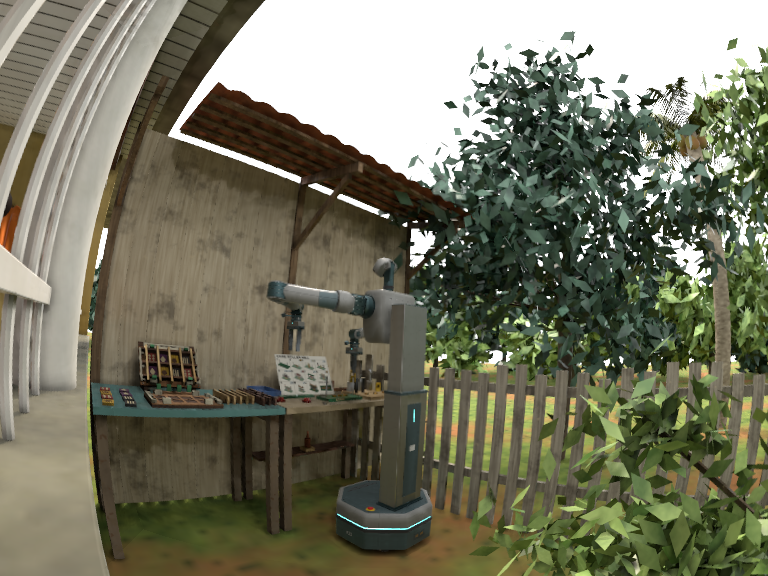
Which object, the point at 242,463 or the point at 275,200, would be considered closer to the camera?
the point at 242,463

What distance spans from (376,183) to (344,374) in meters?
1.583

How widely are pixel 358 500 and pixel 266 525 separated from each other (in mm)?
618

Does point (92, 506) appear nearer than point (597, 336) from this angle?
Yes

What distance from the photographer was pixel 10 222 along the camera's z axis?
996 millimetres

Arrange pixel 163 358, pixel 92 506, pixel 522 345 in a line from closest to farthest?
pixel 92 506, pixel 163 358, pixel 522 345

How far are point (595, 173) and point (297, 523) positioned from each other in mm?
3727

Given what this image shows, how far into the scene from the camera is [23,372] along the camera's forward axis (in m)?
0.288

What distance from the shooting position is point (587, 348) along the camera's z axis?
10545 millimetres

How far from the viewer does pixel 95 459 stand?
1434mm

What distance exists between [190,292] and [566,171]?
3494 mm

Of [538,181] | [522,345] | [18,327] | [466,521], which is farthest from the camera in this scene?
[522,345]

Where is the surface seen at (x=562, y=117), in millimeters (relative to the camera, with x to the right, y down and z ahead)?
(1879, -1795, 3141)

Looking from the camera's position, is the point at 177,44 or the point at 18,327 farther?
the point at 177,44

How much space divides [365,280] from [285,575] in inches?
95.79

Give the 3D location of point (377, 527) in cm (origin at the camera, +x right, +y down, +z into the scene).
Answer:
(-3.4, 126.4, 159.3)

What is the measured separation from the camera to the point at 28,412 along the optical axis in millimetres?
287

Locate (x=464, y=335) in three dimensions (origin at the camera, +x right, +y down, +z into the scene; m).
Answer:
(3.229, 1.905, 13.995)

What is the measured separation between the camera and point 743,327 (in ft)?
20.853

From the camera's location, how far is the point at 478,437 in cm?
210.6

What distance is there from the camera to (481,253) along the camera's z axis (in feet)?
13.546

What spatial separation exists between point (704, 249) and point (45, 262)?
14.320 feet

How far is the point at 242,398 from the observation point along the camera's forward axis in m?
1.772
